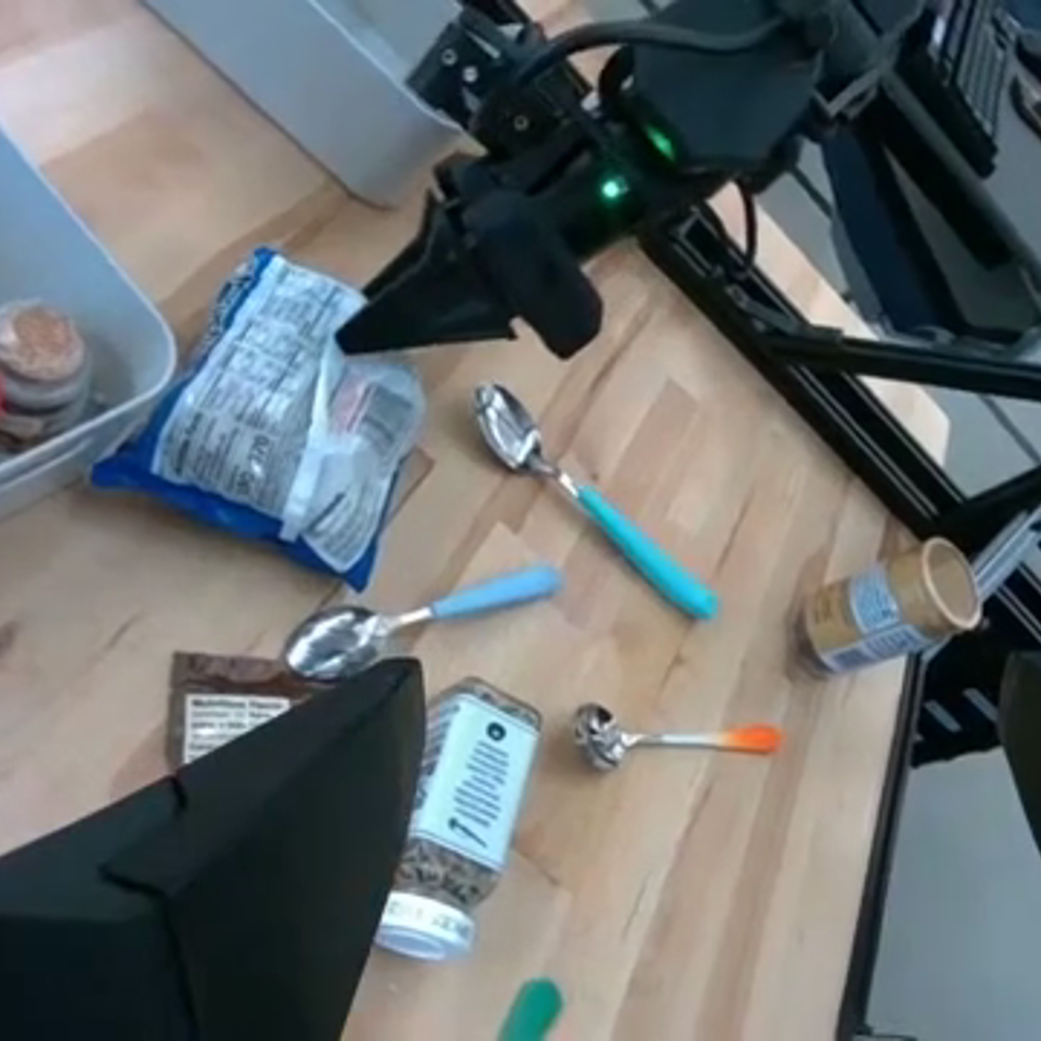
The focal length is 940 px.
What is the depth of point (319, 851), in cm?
7.9
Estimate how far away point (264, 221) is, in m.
0.481
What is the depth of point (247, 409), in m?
0.380
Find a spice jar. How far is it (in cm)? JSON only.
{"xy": [487, 724], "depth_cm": 40.3}
